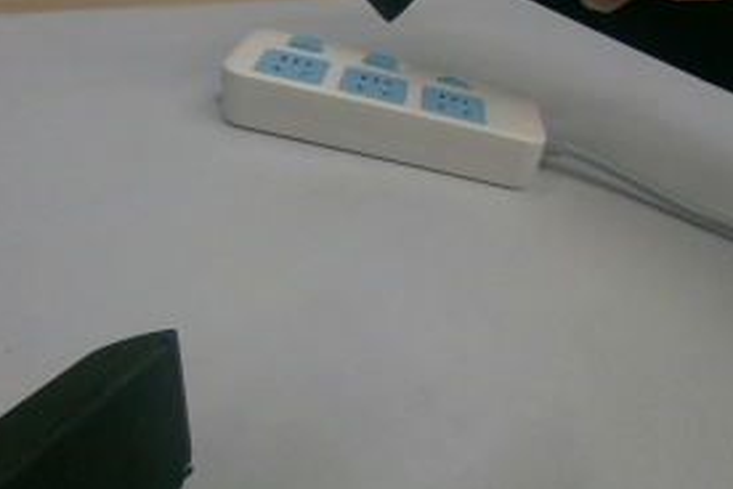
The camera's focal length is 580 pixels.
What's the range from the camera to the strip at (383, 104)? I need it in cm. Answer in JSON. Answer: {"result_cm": 28.3}
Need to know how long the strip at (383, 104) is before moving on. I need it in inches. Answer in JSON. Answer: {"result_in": 6.4}
